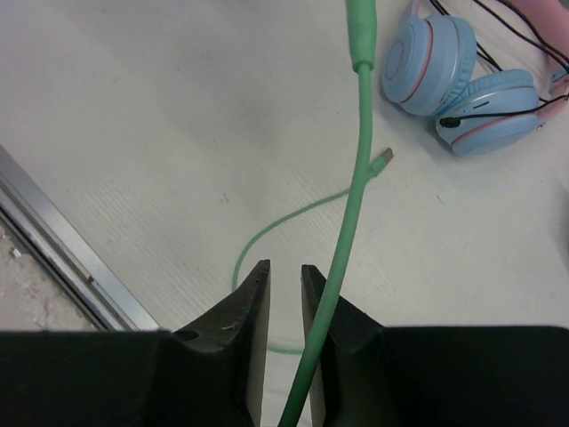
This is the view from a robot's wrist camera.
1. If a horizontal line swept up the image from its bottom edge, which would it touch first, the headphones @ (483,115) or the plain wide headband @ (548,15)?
the headphones
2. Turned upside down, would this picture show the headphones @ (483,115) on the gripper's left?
yes
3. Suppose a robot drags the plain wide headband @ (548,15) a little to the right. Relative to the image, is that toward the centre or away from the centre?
away from the centre
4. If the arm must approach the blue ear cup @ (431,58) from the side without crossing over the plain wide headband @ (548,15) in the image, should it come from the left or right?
left
